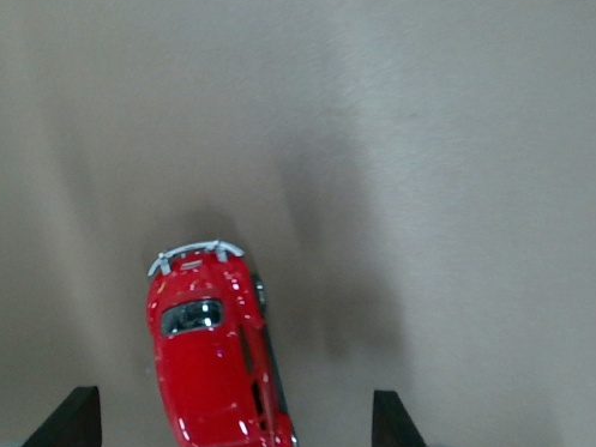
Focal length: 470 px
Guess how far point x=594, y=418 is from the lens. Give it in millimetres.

Approx. 203mm.

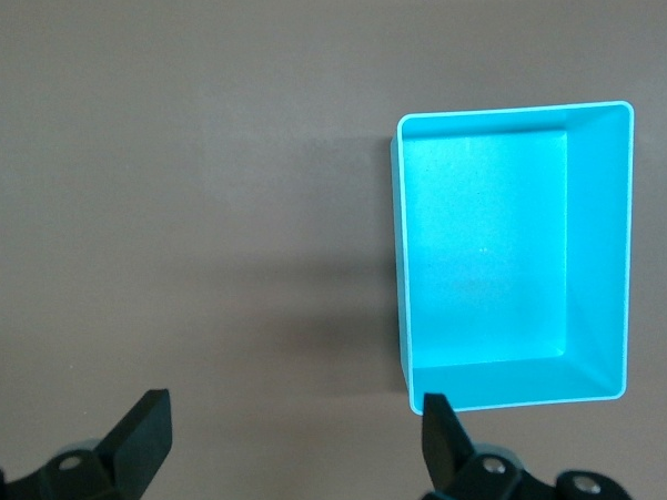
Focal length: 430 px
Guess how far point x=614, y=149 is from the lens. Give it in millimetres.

Approx. 455mm.

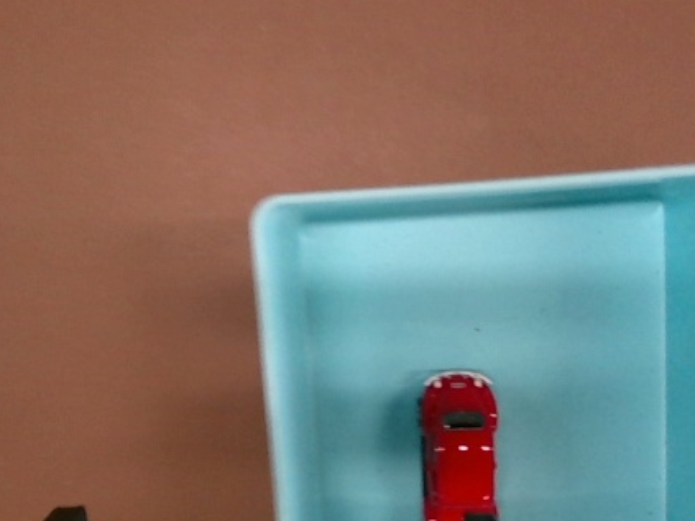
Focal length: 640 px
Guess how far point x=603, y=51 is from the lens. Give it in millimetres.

Approx. 383mm.

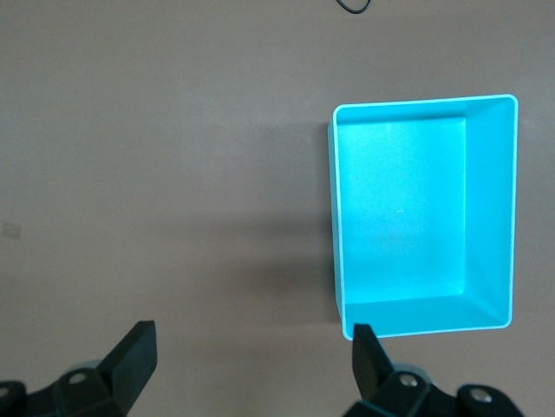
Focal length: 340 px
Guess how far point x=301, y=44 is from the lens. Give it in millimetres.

Approx. 512mm.

